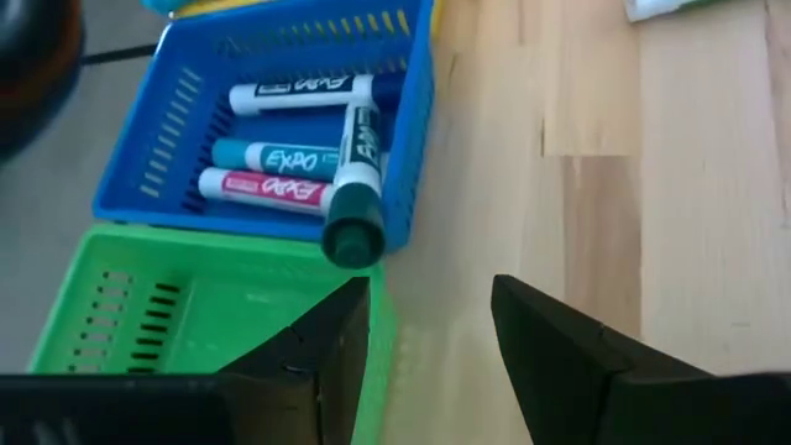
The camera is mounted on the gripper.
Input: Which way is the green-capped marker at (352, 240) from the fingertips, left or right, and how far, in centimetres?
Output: 2.3 centimetres left or so.
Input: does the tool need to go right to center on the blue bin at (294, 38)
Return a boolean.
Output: False
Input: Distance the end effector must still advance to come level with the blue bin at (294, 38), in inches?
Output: 5.0 inches along the approach axis.
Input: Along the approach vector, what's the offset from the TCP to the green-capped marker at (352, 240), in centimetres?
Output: Still 1.4 centimetres.
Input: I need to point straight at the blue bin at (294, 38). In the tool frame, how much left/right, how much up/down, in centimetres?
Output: It's 6.3 centimetres left and 7.6 centimetres up.
